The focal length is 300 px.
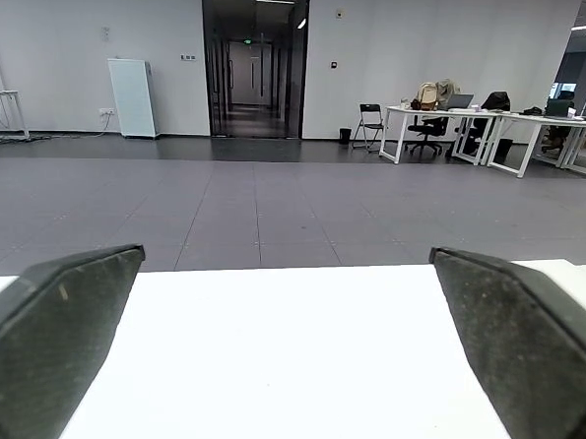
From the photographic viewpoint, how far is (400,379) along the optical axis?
31.7cm

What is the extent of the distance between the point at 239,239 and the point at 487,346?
5.154 feet

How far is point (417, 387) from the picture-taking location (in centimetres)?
30.9

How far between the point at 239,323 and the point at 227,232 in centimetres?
133.8

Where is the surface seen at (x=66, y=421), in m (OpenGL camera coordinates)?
(-0.053, -0.047, -0.066)

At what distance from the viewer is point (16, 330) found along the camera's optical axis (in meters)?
0.06

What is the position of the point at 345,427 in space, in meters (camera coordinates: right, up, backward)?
(0.048, -0.192, -0.268)

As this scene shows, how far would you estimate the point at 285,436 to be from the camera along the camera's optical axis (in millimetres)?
255

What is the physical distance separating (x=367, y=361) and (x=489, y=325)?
0.987 ft

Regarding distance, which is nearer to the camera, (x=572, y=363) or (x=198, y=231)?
(x=572, y=363)

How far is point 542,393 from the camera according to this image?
0.06 metres

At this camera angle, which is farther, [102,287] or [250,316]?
[250,316]

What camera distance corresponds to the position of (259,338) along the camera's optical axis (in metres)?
0.36

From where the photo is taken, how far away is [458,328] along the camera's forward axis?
0.277ft

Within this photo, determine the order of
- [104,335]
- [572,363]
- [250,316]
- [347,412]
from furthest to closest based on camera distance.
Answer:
1. [250,316]
2. [347,412]
3. [104,335]
4. [572,363]

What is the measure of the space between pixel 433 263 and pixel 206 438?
0.864ft

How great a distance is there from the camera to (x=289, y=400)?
0.941 feet

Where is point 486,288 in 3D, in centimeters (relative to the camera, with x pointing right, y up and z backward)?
(4.7, -1.7, -7.4)

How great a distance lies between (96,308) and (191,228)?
5.665ft

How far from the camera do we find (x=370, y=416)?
279 mm

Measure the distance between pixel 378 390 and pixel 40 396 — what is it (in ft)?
1.04

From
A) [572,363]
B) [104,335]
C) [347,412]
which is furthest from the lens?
[347,412]
